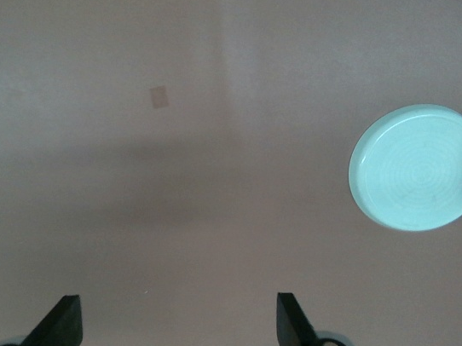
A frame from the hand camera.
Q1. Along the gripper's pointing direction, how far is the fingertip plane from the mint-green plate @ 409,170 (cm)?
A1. ~28.1cm

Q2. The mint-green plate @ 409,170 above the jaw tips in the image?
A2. yes

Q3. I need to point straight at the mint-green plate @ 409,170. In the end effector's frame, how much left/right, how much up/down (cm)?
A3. right by 29.0cm; up by 4.3cm

